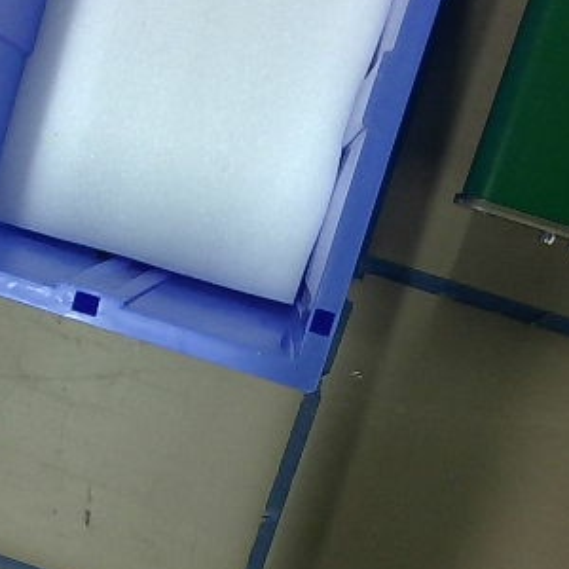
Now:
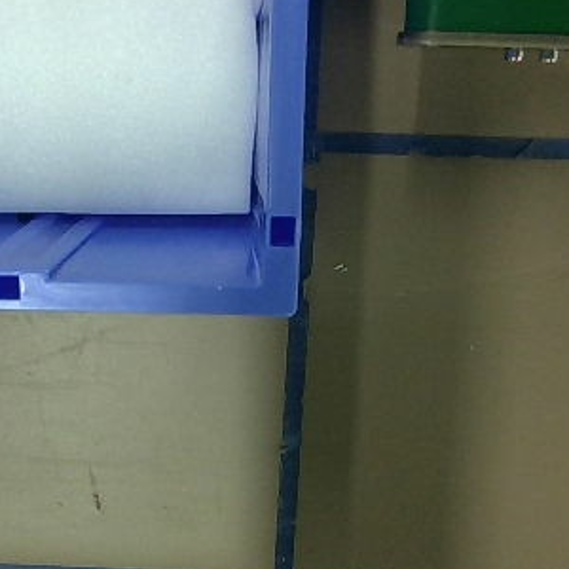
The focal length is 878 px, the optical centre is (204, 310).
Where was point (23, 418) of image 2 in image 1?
[46, 426]
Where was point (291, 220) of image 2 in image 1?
[331, 316]
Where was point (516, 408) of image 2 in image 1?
[476, 541]
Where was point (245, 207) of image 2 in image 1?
[290, 299]
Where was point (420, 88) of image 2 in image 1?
[463, 242]
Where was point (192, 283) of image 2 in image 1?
[236, 344]
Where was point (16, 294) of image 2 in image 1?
[93, 311]
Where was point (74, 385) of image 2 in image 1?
[99, 410]
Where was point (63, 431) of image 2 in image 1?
[77, 447]
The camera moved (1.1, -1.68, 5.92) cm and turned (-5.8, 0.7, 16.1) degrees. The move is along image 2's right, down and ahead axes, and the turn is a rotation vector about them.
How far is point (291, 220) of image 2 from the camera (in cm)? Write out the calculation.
In image 1: (331, 316)
Lens distortion: small
Corrected for the turn = (331, 316) rotated by (5.8, -0.7, -16.1) degrees = (305, 194)
Disparity in y = 194 - 220 = -26 px
Pixels from centre = 194 - 310 = -116 px
Depth = (focal length × move down - pixels from centre × move ahead) / disparity = (878 × (-1.68) - (-116) × 5.92) / (-26) = (-1475.04 - (-686.72)) / (-26) = -788.32 / (-26) = 30.3 cm
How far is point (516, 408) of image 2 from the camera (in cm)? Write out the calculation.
In image 1: (476, 541)
Lens distortion: small
Corrected for the turn = (476, 541) rotated by (5.8, -0.7, -16.1) degrees = (500, 368)
Disparity in y = 368 - 408 = -40 px
Pixels from centre = 368 - 310 = 58 px
Depth = (focal length × move down - pixels from centre × move ahead) / disparity = (878 × (-1.68) - 58 × 5.92) / (-40) = (-1475.04 - 343.36) / (-40) = -1818.4 / (-40) = 45.5 cm
